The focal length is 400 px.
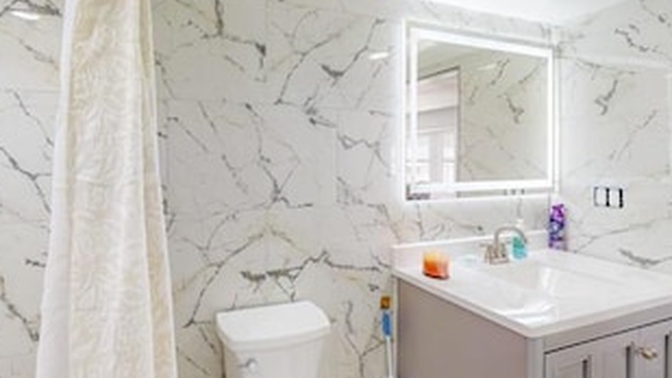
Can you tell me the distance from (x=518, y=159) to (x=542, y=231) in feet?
1.33

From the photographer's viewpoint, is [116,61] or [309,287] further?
[309,287]

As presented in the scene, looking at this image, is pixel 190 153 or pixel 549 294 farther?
pixel 549 294

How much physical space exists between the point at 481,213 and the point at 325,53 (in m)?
1.10

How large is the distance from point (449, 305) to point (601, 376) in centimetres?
45

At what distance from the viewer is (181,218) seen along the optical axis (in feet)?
4.32

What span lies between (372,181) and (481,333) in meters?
0.65

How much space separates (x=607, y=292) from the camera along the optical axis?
6.09 ft

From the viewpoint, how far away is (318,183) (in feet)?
5.40

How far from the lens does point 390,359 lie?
1.84 m

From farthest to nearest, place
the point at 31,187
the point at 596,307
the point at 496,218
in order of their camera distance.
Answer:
the point at 496,218
the point at 596,307
the point at 31,187

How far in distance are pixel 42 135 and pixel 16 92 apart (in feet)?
0.49

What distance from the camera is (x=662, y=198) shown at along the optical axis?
215 cm

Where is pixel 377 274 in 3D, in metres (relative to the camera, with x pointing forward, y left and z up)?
(1.83, -0.10, -0.35)

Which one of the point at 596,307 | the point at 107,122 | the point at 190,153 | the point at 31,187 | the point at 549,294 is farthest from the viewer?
the point at 549,294

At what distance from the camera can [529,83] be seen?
2.37m

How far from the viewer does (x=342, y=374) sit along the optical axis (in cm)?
175

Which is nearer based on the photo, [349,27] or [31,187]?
[31,187]

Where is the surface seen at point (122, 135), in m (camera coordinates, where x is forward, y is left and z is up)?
(0.74, 0.46, 0.11)

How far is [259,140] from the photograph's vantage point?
1482 millimetres

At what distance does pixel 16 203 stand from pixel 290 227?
965 millimetres

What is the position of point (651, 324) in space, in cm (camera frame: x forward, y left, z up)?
(178, -99, -44)

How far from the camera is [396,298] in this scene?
74.0 inches
